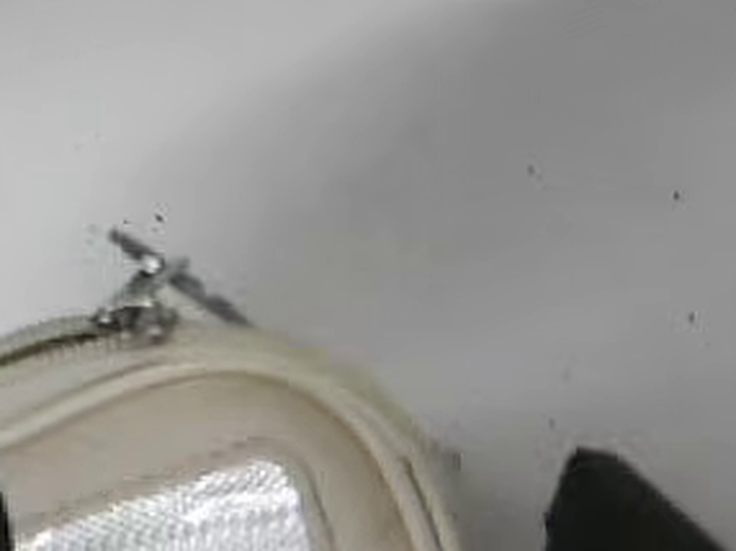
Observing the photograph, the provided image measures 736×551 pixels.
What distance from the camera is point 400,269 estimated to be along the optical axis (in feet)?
1.008

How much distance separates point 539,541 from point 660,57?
0.385 feet

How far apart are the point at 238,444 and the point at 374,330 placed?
12.5cm

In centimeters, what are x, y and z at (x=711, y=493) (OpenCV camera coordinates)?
(7.5, 4.8, 28.2)

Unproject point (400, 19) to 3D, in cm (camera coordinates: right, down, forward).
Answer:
(0.8, -6.5, 32.2)

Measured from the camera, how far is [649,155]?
30.1 centimetres

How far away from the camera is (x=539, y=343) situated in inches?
11.67

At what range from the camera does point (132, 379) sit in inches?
7.32

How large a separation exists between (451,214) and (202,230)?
6.4 centimetres

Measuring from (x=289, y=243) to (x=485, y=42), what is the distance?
69 millimetres

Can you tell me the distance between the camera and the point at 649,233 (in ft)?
0.975

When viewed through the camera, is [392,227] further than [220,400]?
Yes

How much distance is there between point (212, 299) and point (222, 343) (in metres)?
0.127

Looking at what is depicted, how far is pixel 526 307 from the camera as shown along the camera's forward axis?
0.299 m

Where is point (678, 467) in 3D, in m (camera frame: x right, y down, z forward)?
(0.068, 0.043, 0.284)

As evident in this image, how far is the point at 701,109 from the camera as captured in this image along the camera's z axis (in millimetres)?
301

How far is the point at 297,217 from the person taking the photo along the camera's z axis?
1.035ft

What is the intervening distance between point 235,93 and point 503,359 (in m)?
0.098

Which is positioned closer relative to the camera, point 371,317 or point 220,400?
point 220,400

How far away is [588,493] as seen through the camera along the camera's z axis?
0.359 ft

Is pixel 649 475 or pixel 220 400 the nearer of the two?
pixel 220 400
